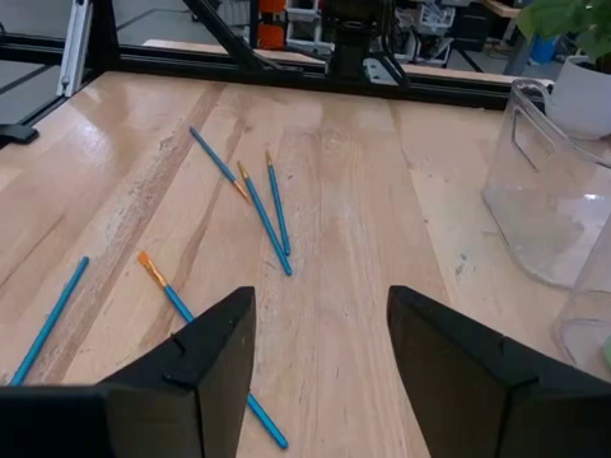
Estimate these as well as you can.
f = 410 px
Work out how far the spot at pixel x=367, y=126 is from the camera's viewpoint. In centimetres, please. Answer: Looks like 53.2 cm.
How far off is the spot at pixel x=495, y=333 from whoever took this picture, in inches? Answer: 3.0 in or so.
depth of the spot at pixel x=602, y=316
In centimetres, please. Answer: Roughly 27.3 cm from the viewpoint.
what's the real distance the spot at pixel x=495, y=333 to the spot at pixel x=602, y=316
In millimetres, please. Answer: I'd say 253 mm.
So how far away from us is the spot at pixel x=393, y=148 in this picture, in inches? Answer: I'd estimate 19.3 in.
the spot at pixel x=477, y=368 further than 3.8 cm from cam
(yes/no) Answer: Yes
